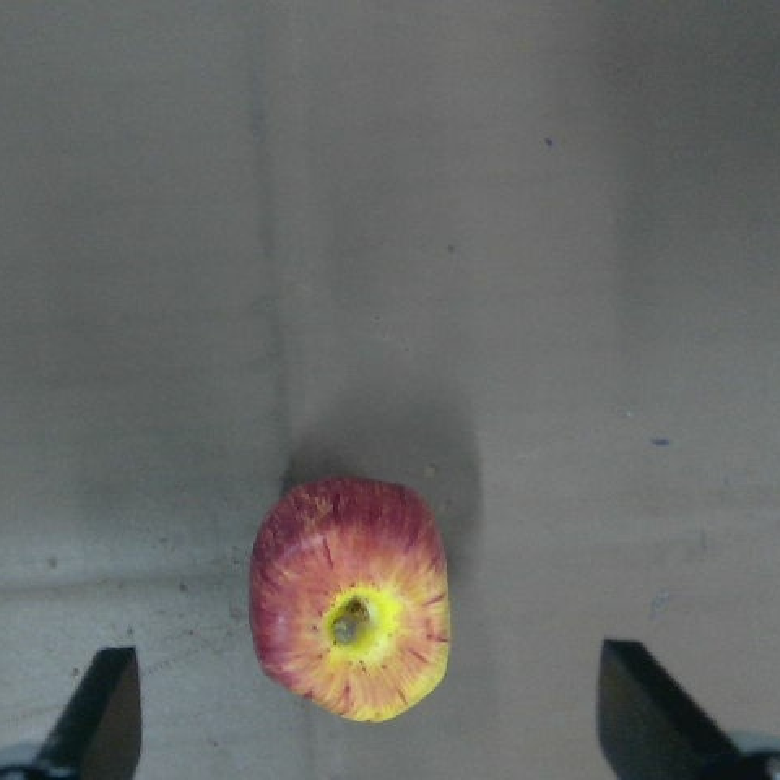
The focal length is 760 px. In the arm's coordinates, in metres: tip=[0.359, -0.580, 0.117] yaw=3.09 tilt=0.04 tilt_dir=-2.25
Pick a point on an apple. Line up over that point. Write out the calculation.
Apple: at (350, 593)
Where the gripper would land: (348, 581)
Offset right in the image ≈ 0.000 m
Offset up in the image ≈ -0.005 m
Image right, in the arm's axes = (cos(yaw), sin(yaw)) = (cos(3.09), sin(3.09)) = (-0.999, 0.052)
Image up, in the arm's axes = (-sin(yaw), cos(yaw)) = (-0.052, -0.999)
Move = offset right × image right + offset up × image up = 0.000 × (-0.999, 0.052) + (-0.005) × (-0.052, -0.999) = (0.000, 0.005) m
Goal = tip + move = (0.359, -0.580) + (0.000, 0.005) = (0.359, -0.575) m
Length of the move = √(0.000² + 0.005²) = 0.005 m
Lined up before moving (within 0.02 m)? 0.005 < 0.02, so yes
